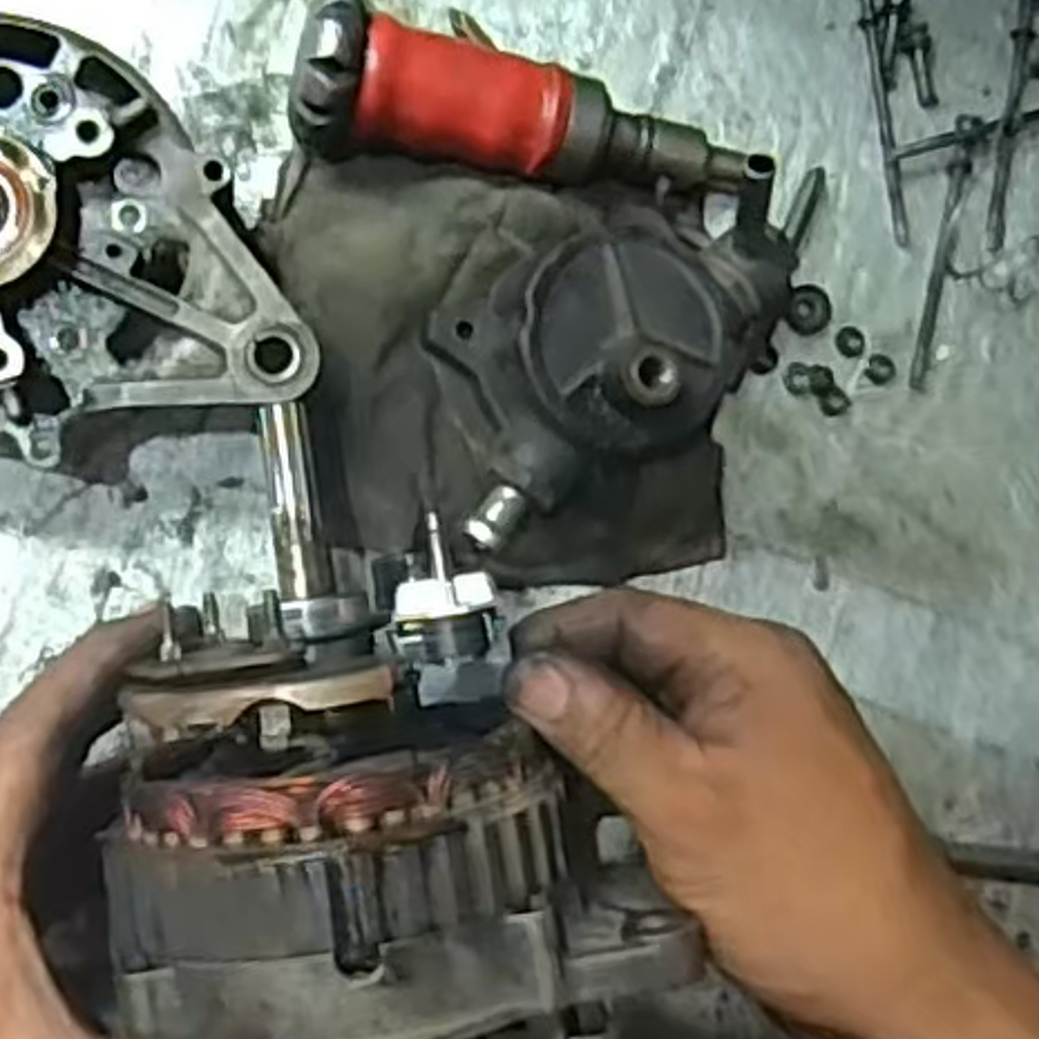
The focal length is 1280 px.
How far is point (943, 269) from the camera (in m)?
0.457
